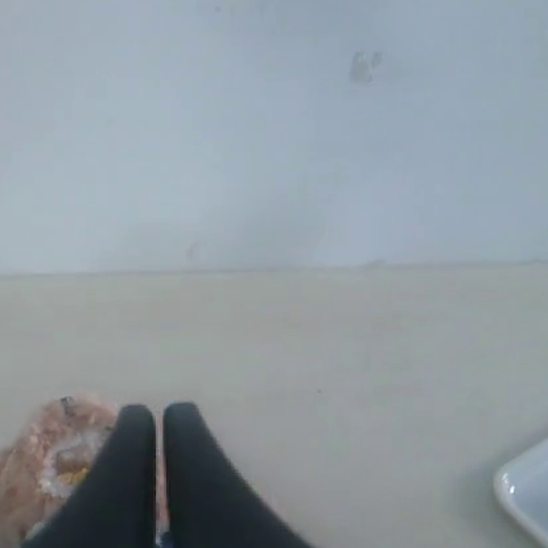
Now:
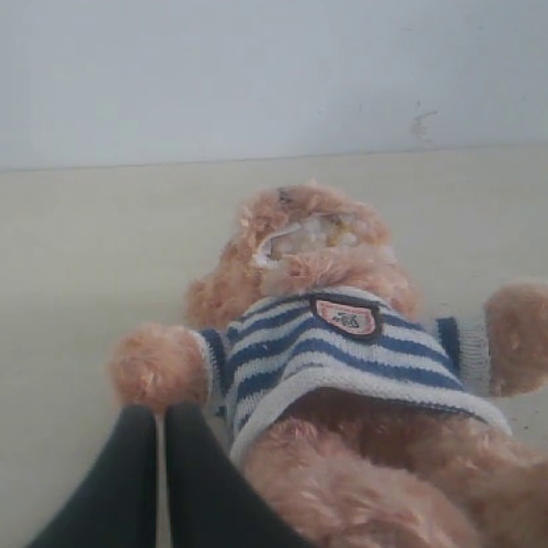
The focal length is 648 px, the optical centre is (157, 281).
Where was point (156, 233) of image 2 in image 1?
out of view
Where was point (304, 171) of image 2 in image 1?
[97, 291]
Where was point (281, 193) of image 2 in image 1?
[66, 408]
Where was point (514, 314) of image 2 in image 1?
hidden
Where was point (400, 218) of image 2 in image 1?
[175, 355]
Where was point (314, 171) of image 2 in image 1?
[106, 291]
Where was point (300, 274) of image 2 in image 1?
hidden
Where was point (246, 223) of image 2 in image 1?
[34, 440]
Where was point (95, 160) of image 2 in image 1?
out of view
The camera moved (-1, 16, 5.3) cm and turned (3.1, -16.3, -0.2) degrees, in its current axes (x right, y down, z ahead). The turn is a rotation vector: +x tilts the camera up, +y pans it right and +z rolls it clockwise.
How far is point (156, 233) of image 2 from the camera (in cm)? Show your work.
Match in image 1: out of view, so can't triangulate
Depth by eye ≈ 57.6 cm
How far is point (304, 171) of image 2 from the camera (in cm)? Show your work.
Match in image 1: (97, 291)
Lens distortion: small
With the camera's turn undone = (97, 291) rotated by (-3.1, 16.3, 0.2) degrees = (283, 327)
Shift in y = 327 − 171 = 156 px
Pixels from centre = 327 − 281 = 46 px
Depth = (focal length × move down − pixels from centre × move ahead) ÷ shift = (648 × 16 − 46 × 5.3) ÷ 156 = (10368 − 243.8) ÷ 156 = 10124.2 ÷ 156 = 64.9 cm
